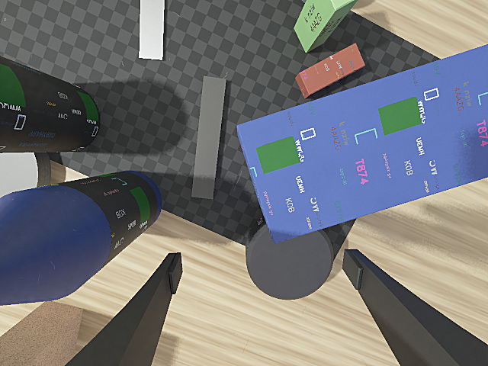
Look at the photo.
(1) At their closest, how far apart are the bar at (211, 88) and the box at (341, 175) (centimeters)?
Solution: 2 centimetres
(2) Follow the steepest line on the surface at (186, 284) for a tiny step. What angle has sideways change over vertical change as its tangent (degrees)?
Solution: 90 degrees
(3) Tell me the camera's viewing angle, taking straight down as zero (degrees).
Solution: 8 degrees
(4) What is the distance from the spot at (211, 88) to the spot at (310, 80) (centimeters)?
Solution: 9 centimetres
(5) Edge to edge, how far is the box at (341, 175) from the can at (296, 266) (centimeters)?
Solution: 1 centimetre
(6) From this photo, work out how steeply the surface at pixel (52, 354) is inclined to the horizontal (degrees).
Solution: 90 degrees
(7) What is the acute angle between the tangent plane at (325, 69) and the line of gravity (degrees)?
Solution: 90 degrees
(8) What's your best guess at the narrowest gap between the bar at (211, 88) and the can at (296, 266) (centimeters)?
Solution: 5 centimetres
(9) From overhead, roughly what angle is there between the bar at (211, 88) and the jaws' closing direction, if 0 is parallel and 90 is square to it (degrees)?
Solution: 82 degrees
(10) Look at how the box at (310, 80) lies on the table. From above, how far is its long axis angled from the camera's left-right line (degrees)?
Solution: 27 degrees
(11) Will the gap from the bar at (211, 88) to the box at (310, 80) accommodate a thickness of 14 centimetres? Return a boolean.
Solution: False
